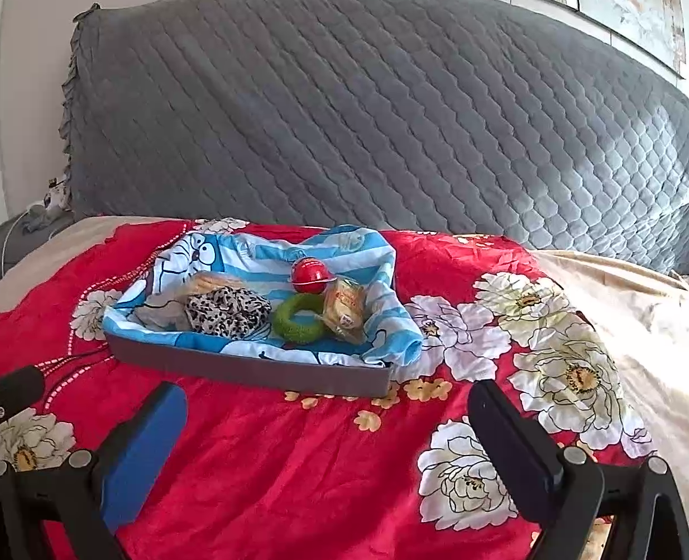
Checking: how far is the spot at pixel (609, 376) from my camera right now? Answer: approximately 27.2 centimeters
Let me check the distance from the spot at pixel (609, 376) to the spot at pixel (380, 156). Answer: approximately 55.5 centimeters
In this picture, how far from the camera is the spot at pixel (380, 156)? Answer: approximately 65.2 centimeters
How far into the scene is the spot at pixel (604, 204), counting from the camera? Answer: approximately 64.0 centimeters
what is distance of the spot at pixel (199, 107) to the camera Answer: approximately 62.1 centimeters
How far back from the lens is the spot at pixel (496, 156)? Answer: approximately 63.8 centimeters
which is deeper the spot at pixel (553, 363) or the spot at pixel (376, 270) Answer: the spot at pixel (376, 270)
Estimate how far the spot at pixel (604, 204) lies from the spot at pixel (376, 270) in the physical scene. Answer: approximately 64.5 centimeters
